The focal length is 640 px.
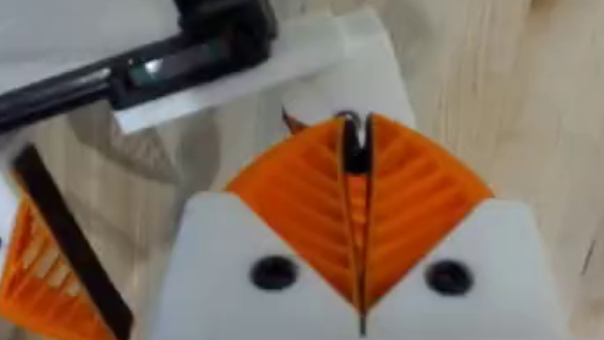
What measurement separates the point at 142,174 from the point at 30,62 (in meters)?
0.257

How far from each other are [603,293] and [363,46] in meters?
0.375

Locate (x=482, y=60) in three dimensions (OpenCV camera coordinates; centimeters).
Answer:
(11.4, -6.9, 39.3)

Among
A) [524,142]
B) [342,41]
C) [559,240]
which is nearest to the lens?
[342,41]

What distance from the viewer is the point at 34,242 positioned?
24.1 cm

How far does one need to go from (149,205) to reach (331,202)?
0.878ft

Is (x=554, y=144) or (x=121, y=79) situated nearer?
(x=121, y=79)

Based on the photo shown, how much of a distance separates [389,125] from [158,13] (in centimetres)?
7.7

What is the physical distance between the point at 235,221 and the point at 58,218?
0.103 m

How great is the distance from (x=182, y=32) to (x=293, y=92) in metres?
0.042

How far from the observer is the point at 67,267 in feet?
0.826

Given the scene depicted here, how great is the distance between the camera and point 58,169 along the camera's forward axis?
1.348 feet

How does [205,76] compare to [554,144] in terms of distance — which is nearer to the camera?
[205,76]

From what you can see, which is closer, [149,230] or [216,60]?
[216,60]

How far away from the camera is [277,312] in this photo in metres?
0.127

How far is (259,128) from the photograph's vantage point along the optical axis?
0.405 m

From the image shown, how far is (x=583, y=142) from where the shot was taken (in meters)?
0.423

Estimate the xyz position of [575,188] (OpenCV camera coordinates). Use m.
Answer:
(0.190, 0.013, 0.438)

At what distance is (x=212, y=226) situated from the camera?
164mm

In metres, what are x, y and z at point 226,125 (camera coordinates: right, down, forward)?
(-0.047, -0.028, 0.403)

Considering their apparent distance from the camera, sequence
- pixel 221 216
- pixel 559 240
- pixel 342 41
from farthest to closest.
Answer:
1. pixel 559 240
2. pixel 342 41
3. pixel 221 216

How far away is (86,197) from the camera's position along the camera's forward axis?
420mm

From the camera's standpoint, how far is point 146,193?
421 mm
